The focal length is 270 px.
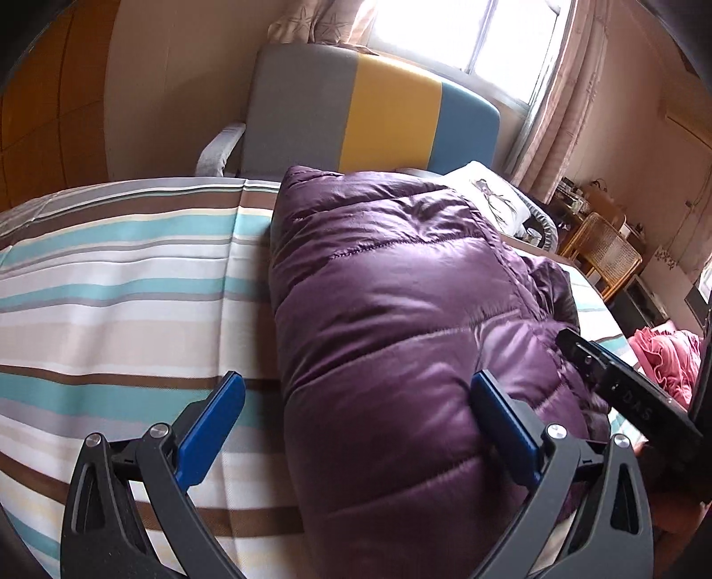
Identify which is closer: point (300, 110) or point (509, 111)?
point (300, 110)

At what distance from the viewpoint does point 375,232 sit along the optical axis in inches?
6.86

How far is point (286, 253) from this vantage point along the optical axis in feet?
0.60

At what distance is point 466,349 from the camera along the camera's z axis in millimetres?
121

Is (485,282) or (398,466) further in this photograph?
(485,282)

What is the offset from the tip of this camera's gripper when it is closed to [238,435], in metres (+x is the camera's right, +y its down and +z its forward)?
(-0.067, 0.044, 0.003)

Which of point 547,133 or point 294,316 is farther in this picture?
point 547,133

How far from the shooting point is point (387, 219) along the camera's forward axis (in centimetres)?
18.5

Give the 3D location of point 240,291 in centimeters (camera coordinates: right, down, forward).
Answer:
(-9.2, -0.6, 20.9)

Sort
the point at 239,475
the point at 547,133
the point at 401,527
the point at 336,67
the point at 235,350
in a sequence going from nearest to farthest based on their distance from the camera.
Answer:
the point at 401,527 → the point at 239,475 → the point at 235,350 → the point at 336,67 → the point at 547,133

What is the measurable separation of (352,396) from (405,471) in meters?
0.04

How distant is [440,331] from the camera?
125 mm

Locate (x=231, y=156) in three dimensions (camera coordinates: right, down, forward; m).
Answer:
(-0.455, -0.525, 0.837)

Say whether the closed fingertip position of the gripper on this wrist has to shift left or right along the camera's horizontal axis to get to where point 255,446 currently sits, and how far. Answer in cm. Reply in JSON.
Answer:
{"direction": "left", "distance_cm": 5.6}

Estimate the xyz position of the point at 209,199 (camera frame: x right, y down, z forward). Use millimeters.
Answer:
(-183, -124, 294)

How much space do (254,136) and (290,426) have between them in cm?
98.3

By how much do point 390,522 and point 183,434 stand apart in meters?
0.08

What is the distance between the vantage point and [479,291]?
149mm

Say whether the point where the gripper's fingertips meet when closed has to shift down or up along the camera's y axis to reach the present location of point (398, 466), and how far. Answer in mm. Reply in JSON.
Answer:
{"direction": "down", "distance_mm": 27}

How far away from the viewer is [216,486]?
0.356 feet

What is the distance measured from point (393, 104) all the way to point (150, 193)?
921mm

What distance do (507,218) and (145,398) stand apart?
36.92 inches

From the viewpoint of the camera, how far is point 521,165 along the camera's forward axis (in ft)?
4.02

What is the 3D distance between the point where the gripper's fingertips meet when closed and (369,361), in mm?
18

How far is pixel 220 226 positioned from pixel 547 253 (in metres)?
0.64

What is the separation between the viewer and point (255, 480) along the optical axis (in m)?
0.12

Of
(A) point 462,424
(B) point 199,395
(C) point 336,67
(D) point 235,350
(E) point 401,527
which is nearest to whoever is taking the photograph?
(E) point 401,527
